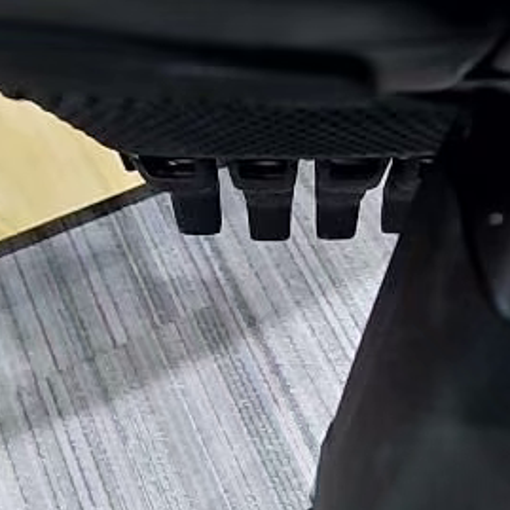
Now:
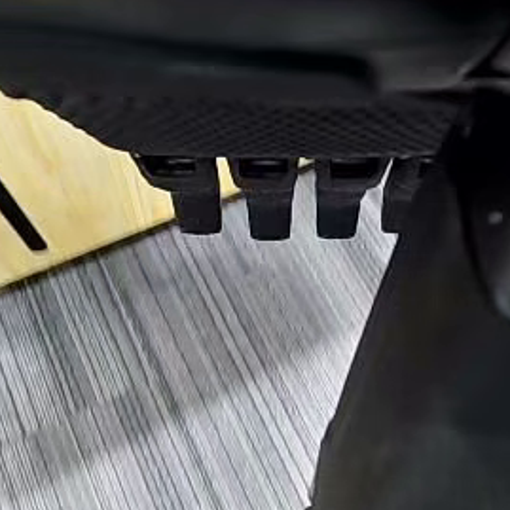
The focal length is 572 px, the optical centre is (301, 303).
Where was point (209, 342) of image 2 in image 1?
[283, 260]
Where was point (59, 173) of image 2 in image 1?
hidden
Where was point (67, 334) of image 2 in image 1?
[149, 253]
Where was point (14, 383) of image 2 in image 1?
[102, 298]
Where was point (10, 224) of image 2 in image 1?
hidden
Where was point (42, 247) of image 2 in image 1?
hidden
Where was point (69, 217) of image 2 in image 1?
hidden
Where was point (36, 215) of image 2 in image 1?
hidden
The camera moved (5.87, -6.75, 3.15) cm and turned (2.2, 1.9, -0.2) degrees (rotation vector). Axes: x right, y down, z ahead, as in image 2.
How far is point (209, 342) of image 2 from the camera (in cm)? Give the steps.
Match in image 1: (283, 260)
Lens distortion: small
Corrected for the turn = (283, 260) rotated by (-2.2, -1.9, 0.2) degrees = (264, 282)
Parallax in y = 282 - 342 = -60 px
Pixels from centre = 282 - 303 = -21 px
Depth = (focal length · move down - pixels from centre · move ahead) / parallax = (572 · (-6.75) - (-21) · 3.15) / (-60) = (-3861 - (-66.15)) / (-60) = -3794.85 / (-60) = 63.2 cm
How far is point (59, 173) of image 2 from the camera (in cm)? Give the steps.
Match in image 1: hidden, so can't triangulate
Estimated depth ≈ 48.0 cm
